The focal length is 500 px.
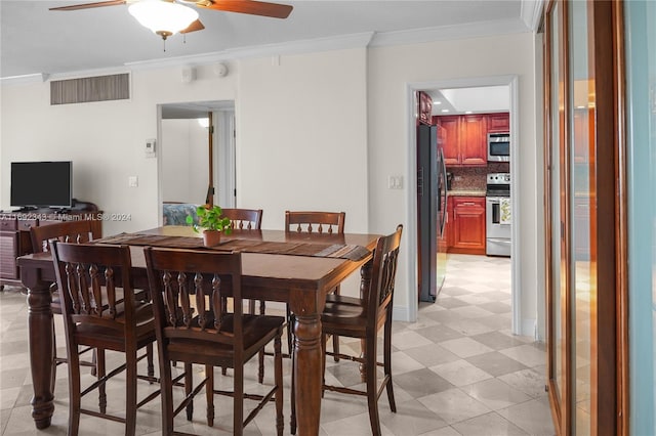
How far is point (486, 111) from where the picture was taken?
7.23 meters

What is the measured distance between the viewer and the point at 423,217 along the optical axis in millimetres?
4602

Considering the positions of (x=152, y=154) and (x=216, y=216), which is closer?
(x=216, y=216)

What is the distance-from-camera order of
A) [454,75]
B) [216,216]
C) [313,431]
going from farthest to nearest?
[454,75]
[216,216]
[313,431]

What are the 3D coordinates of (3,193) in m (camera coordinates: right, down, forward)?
(-3.72, -0.28, 5.69)

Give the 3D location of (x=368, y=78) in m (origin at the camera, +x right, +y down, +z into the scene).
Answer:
(0.34, -1.16, 4.11)

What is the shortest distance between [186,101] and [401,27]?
219 cm

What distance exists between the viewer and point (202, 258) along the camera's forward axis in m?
1.78

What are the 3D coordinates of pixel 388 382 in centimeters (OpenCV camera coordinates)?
(31, 83, 251)

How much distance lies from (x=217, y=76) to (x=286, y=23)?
1160mm

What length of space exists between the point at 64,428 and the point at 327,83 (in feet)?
10.2

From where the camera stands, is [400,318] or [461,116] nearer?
[400,318]

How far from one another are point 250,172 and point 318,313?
2794 millimetres

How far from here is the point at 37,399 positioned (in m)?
2.34

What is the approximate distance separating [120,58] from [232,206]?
2575 mm

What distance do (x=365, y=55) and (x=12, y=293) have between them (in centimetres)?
429

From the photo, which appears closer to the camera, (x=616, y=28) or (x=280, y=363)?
(x=616, y=28)

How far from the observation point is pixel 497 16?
3.63 m

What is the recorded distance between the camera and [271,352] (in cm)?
312

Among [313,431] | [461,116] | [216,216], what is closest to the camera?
[313,431]

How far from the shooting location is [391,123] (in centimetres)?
407

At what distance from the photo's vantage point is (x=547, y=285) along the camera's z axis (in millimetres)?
2553

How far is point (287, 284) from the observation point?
1.88m
